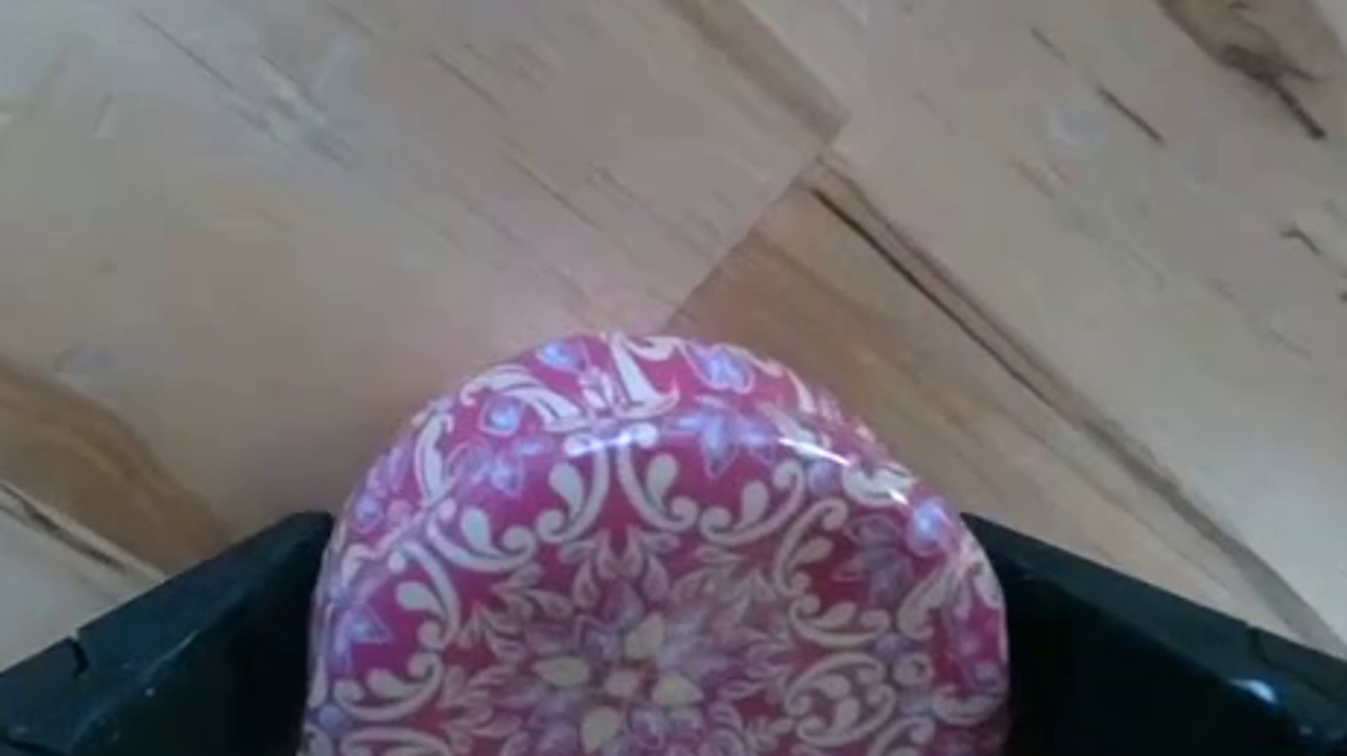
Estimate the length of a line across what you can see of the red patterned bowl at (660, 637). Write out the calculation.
Real size ≈ 5.7 cm
Opposite edges: (317, 622), (1002, 622)
Apparent size = 1002 - 317 = 685 px
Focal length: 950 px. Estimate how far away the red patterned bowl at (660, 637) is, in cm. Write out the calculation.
Depth = focal length * real size / apparent size = 950 * 5.7 / 685 = 7.9 cm
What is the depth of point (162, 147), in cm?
9.0
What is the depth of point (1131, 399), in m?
0.118
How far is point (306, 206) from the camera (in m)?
0.094
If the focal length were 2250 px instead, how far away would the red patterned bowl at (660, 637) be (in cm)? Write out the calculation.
Depth = focal length * real size / apparent size = 2250 * 5.7 / 685 = 18.7 cm
